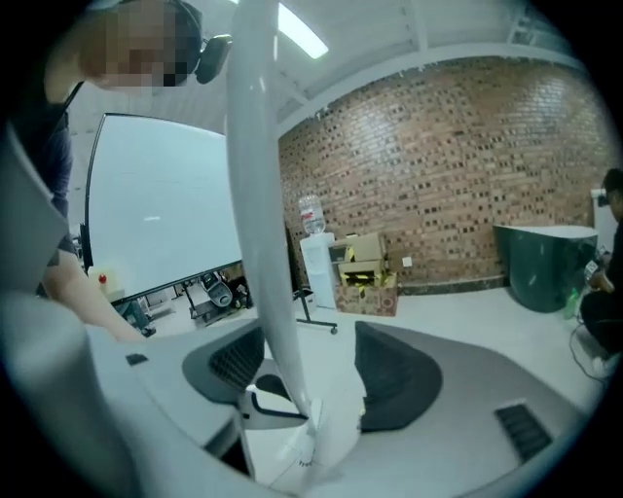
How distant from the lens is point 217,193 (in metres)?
0.756

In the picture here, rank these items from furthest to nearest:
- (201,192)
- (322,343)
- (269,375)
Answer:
(322,343), (201,192), (269,375)

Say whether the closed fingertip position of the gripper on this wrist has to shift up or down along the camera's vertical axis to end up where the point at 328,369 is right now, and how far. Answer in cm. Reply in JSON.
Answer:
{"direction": "down", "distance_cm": 78.4}

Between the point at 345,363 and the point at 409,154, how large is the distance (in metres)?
1.899

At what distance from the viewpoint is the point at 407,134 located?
1.108m

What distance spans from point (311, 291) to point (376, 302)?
76.3 centimetres

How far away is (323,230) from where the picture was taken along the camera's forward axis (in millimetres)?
1670

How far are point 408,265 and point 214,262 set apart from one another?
1705 millimetres

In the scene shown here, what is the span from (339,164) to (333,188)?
290 millimetres

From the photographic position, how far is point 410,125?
1060 millimetres

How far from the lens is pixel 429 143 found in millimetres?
1010

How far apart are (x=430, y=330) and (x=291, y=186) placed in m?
2.300

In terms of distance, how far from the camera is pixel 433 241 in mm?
1200

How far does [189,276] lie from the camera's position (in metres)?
0.570

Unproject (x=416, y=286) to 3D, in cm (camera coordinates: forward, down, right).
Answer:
(134.7, 44.9, 114.0)

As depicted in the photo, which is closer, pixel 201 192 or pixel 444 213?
pixel 201 192

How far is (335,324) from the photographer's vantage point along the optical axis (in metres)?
1.173

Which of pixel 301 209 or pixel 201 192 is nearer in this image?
pixel 201 192

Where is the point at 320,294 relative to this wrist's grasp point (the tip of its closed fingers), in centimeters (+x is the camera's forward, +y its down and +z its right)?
(153.8, 52.0, 12.8)

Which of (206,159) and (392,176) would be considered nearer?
(206,159)

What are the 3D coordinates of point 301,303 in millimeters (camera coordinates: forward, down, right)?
(1753, 740, -112)

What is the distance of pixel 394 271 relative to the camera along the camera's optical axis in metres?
1.482

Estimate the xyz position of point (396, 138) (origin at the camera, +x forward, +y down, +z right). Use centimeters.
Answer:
(118.0, -109.5, 88.8)

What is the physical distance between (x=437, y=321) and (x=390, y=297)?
1.488 feet

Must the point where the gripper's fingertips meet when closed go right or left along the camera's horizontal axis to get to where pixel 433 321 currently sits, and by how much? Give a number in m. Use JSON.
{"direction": "right", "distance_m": 1.019}

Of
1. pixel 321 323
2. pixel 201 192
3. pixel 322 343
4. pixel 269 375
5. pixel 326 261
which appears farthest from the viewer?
pixel 326 261

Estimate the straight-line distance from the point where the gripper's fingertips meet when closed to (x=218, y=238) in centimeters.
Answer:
80.8
